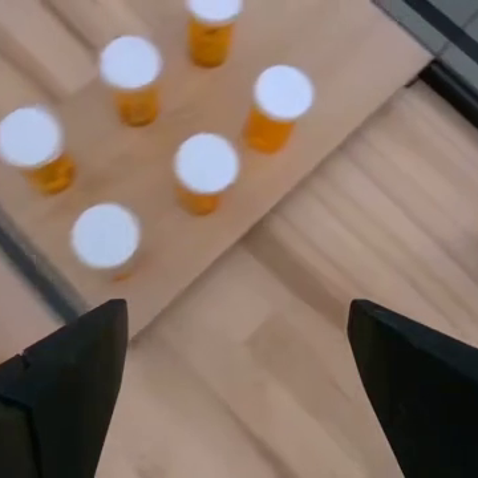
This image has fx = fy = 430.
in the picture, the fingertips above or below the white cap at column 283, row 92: Below.
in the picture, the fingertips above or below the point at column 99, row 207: Below.
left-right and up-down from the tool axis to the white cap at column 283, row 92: Right by 5 cm, up by 5 cm.
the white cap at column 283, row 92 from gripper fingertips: 26 cm.
